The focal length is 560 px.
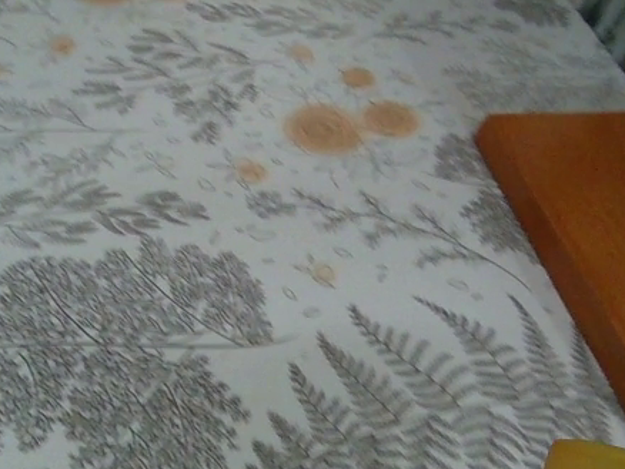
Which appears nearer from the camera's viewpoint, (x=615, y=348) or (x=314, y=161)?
(x=615, y=348)

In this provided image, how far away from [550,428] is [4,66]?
31.1 cm

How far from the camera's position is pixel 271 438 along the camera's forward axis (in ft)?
0.62

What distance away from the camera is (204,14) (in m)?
0.35

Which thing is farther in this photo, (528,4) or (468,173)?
(528,4)

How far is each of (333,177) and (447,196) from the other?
0.06 metres

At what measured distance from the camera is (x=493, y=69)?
36.6 centimetres

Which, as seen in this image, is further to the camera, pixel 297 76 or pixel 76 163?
pixel 297 76

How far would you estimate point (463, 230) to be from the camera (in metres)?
0.27

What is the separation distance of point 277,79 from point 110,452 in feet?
0.73

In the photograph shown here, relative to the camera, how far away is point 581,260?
0.824 feet

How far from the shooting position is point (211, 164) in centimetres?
26.8

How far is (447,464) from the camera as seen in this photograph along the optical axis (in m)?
0.20

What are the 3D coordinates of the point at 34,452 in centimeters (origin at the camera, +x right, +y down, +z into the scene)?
(-9.0, 7.1, 17.0)

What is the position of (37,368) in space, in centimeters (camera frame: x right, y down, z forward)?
(-9.8, 4.8, 18.8)

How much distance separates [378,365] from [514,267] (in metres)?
0.09

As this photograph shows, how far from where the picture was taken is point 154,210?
0.799ft
